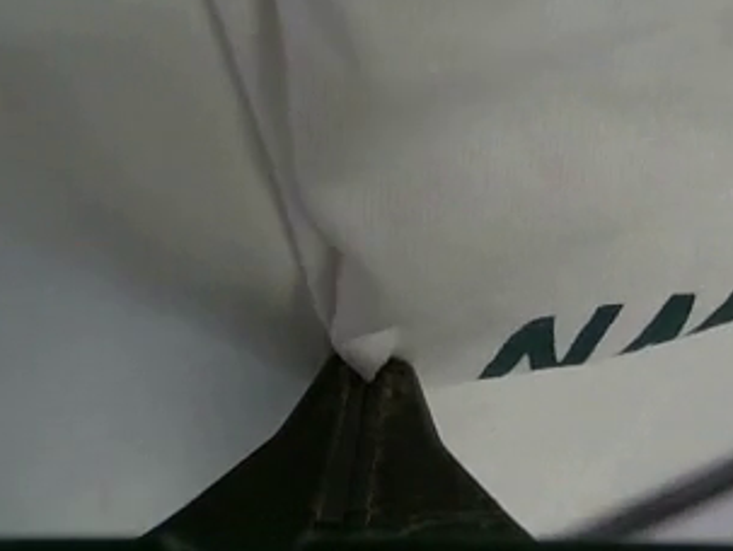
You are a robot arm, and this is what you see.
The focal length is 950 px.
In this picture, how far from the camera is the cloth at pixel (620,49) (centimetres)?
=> It's about 12.7 centimetres away.
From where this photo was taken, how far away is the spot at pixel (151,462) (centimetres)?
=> I'd estimate 14.3 centimetres.
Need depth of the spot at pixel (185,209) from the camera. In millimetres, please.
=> Approximately 111 millimetres.
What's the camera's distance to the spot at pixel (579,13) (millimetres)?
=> Depth: 120 millimetres.
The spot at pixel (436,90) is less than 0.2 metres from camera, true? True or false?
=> true
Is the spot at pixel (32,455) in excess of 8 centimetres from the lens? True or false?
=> true
